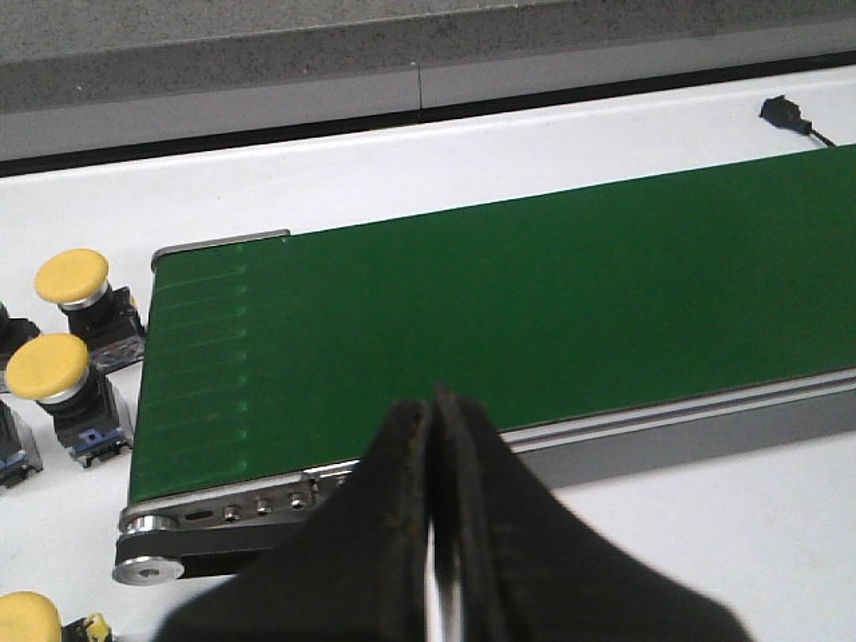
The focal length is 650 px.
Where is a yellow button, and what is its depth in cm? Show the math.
Position in the image: (72, 277)
Endpoints: (36, 276), (106, 276)
Span in pixels = 106 - 36 = 70 px
Physical span ≈ 3.7 cm
Distance from the camera = focal length · physical span / span in pixels = 650 · 3.7 / 70 = 34.4 cm
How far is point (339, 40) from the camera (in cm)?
49.3
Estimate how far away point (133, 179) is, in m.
0.528
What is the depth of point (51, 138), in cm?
52.8
